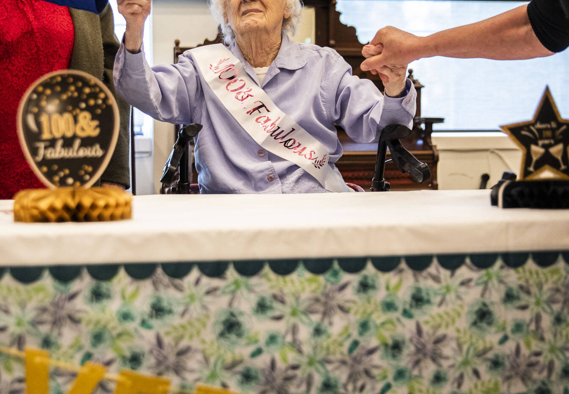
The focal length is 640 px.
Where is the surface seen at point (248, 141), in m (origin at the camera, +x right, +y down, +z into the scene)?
(-0.10, -0.15, 1.75)

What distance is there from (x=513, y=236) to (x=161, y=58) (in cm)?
332

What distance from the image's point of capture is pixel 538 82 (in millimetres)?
4482

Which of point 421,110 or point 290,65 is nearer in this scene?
point 290,65

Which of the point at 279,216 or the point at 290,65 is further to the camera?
the point at 290,65

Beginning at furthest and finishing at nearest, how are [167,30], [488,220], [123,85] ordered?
1. [167,30]
2. [123,85]
3. [488,220]

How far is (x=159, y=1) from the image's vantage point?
12.6 ft

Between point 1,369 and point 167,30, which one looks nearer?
point 1,369

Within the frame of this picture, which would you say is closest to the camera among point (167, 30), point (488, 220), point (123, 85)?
point (488, 220)

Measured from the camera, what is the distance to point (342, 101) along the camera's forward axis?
181cm

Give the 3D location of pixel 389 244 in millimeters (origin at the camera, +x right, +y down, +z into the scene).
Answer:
(125, 57, 779)

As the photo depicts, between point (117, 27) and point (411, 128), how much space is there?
110 inches

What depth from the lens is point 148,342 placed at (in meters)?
0.71

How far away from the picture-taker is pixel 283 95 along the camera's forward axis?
1804mm

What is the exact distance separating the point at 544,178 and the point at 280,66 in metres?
1.02

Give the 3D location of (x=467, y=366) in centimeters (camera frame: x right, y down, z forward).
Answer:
(22, 21, 80)

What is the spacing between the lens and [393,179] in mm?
3473

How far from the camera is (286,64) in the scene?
1814 millimetres

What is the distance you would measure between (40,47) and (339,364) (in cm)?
125

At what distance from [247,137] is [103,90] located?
914 millimetres

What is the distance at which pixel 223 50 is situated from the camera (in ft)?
6.01

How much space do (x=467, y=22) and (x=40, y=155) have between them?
407 cm

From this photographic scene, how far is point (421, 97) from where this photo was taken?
427 centimetres
